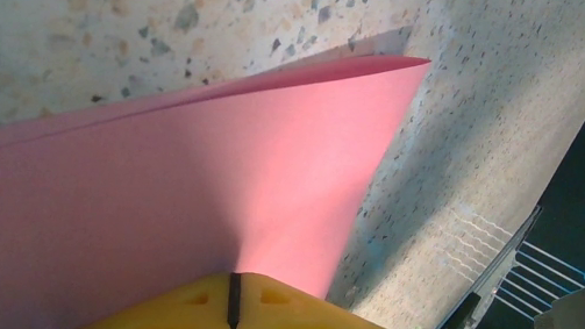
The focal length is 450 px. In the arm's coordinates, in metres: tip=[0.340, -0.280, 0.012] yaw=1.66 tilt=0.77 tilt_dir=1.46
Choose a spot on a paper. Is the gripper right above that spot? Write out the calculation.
Paper: at (52, 223)
Going straight down, the gripper lands at: (225, 290)
Error right in the image ≈ -0.029 m
Error up in the image ≈ 0.040 m
Image right, in the arm's axes = (cos(yaw), sin(yaw)) = (cos(1.66), sin(1.66)) = (-0.089, 0.996)
Image up, in the arm's axes = (-sin(yaw), cos(yaw)) = (-0.996, -0.089)
Move = error right × image right + error up × image up = -0.029 × (-0.089, 0.996) + 0.040 × (-0.996, -0.089) = (-0.037, -0.032) m
Goal = tip + move = (0.340, -0.280) + (-0.037, -0.032) = (0.303, -0.312) m
Distance to move = √((-0.037)² + (-0.032)²) = 0.049 m
Lined up (within 0.02 m)? 0.049 ≥ 0.02, so no
